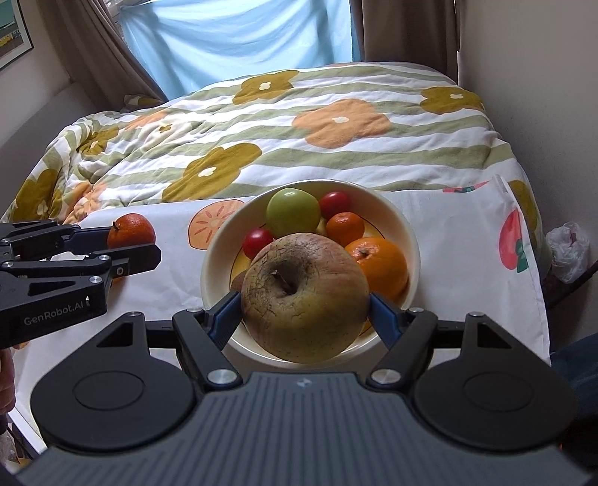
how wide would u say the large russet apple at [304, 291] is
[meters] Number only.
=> 0.060
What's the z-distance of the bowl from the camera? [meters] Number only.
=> 0.279
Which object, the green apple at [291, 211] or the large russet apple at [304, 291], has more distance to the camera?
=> green apple
